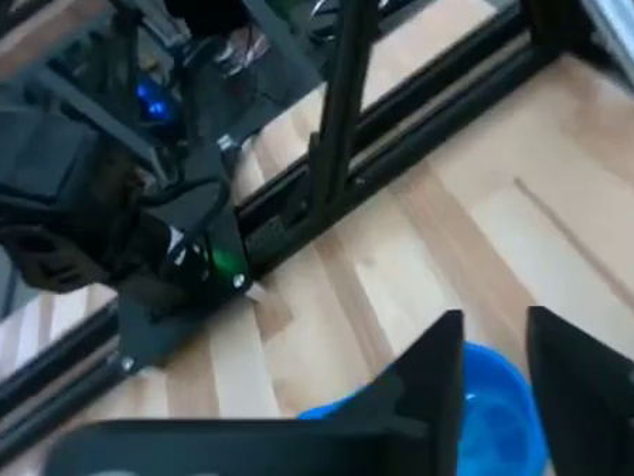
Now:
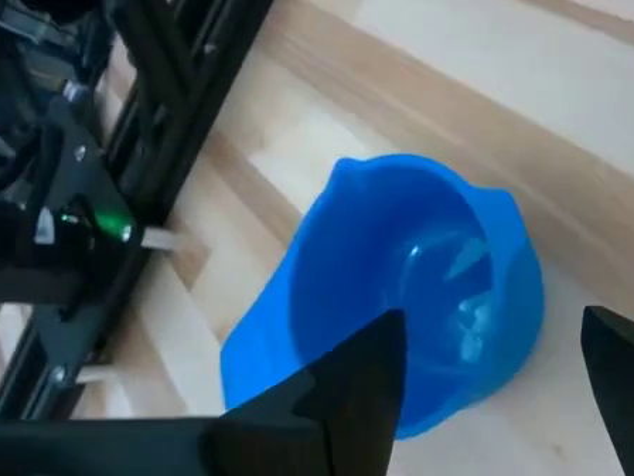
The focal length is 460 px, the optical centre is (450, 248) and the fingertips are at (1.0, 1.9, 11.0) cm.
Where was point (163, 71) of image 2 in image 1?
[322, 177]
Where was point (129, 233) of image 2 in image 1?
[241, 282]
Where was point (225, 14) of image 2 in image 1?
[380, 164]
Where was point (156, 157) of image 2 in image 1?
[284, 234]
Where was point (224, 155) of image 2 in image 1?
[333, 253]
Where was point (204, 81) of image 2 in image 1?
[345, 200]
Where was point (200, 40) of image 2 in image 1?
[354, 167]
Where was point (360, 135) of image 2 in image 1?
[445, 290]
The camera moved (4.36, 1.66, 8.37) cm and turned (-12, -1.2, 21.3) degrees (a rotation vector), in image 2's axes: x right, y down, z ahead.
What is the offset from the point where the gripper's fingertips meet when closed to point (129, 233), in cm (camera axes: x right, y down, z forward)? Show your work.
In image 1: (241, 282)
Lens distortion: small
Corrected for the turn = (241, 282) rotated by (12, 1.2, -21.3) degrees = (263, 258)
Parallax in x = 263 − 129 = 134 px
Pixels from centre = 263 − 450 = -187 px
Depth = (focal length × move right − pixels from centre × move ahead) / parallax = (460 × 4.36 − (-187) × 8.37) / 134 = (2005.6 − (-1565.19)) / 134 = 3570.79 / 134 = 26.6 cm
Right of the camera ≈ -18.8 cm
Down from the camera ≈ -0.9 cm
From the fingertips = (right, down, depth) − fingertips = (-18.8, -0.9, 26.6) − (1.0, 1.9, 11.0) = (-19.8, -2.8, 15.6) cm
Is that point where the fingertips would close? no
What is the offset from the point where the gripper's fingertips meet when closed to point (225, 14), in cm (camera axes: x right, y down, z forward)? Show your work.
In image 1: (380, 164)
Lens distortion: small
Corrected for the turn = (380, 164) rotated by (12, 1.2, -21.3) degrees = (341, 94)
Parallax in x = 341 − 225 = 116 px
Pixels from centre = 341 − 450 = -109 px
Depth = (focal length × move right − pixels from centre × move ahead) / parallax = (460 × 4.36 − (-109) × 8.37) / 116 = (2005.6 − (-912.33)) / 116 = 2917.93 / 116 = 25.2 cm
Right of the camera ≈ -12.5 cm
Down from the camera ≈ -12.9 cm
From the fingertips = (right, down, depth) − fingertips = (-12.5, -12.9, 25.2) − (1.0, 1.9, 11.0) = (-13.5, -14.8, 14.2) cm
Is that point where the fingertips would close? no
